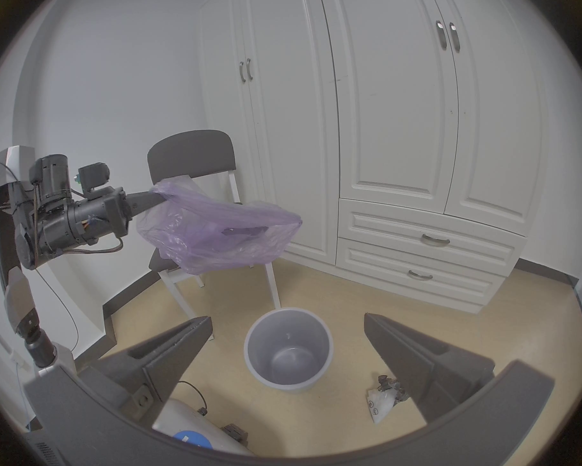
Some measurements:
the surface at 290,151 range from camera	0.672 m
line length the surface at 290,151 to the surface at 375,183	0.368 m
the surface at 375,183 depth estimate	0.557 m
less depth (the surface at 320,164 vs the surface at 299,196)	The surface at 320,164
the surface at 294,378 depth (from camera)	0.458 m
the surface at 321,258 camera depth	0.872 m
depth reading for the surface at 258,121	0.675 m
